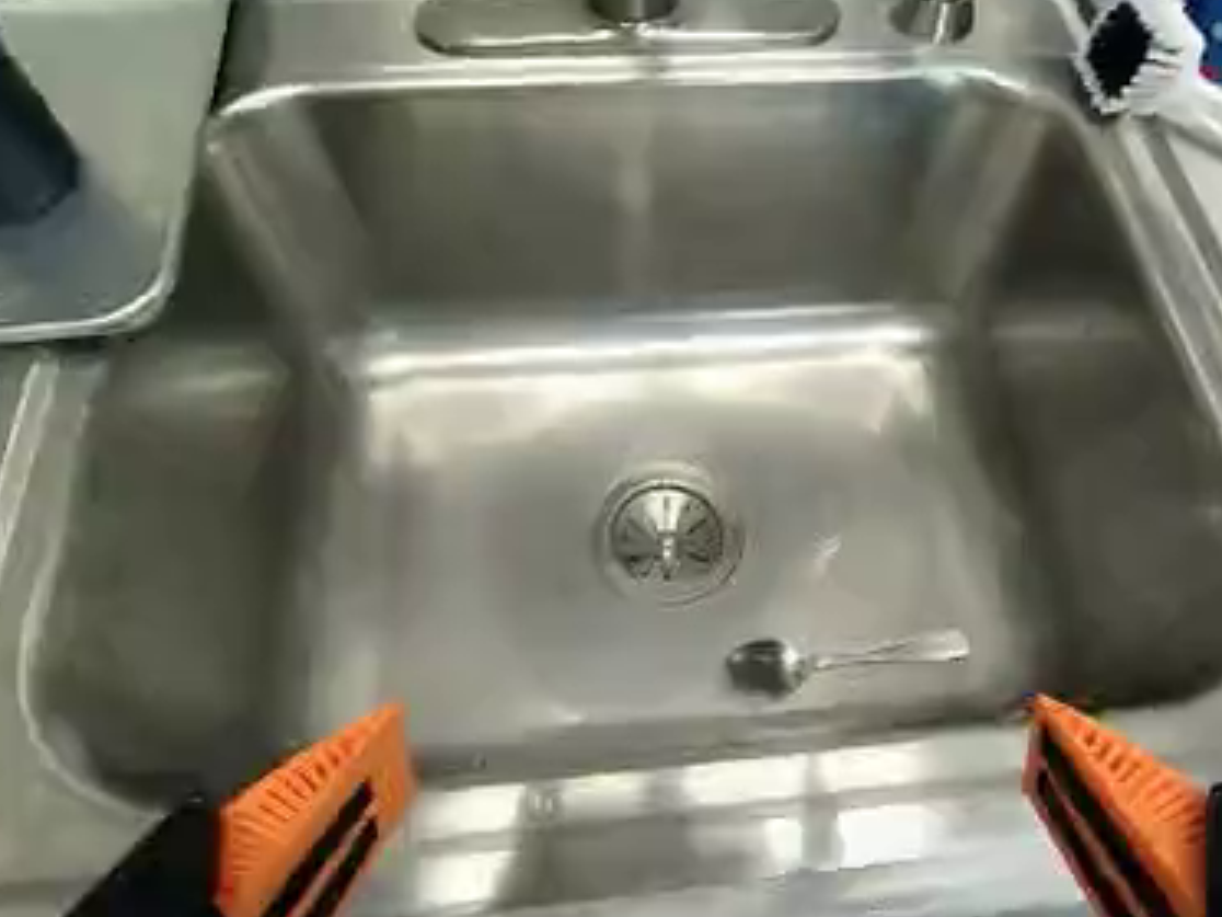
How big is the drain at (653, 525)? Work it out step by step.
True size ≈ 10.6 cm
Edges: (623, 484), (706, 594)
Size in pixels = √((706 - 623)² + (594 - 484)²) = 138 px
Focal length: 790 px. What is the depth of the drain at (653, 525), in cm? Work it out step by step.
Depth = focal length × true size / size in pixels = 790 × 10.6 / 138 = 60.7 cm
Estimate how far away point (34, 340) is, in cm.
36.4
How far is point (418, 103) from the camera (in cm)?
46.8
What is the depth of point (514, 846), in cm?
29.0
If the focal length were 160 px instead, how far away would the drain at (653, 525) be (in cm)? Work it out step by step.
Depth = focal length × true size / size in pixels = 160 × 10.6 / 138 = 12.3 cm
